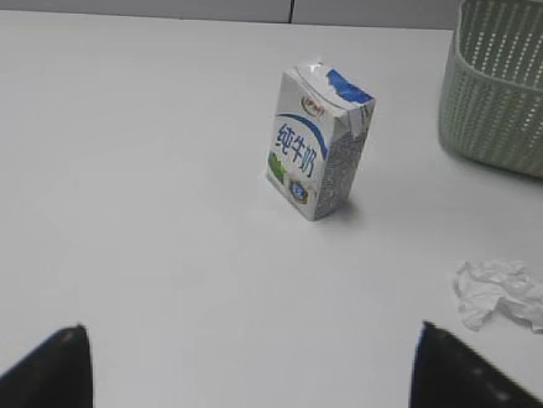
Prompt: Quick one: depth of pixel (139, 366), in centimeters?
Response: 36.9 cm

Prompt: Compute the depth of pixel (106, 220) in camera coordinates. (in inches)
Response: 17.7 in

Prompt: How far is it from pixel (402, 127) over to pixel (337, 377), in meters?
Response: 0.273 m

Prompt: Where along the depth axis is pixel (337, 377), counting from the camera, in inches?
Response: 14.9 in

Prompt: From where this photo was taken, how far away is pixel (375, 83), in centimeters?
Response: 61.9 cm

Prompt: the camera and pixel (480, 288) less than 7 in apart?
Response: no

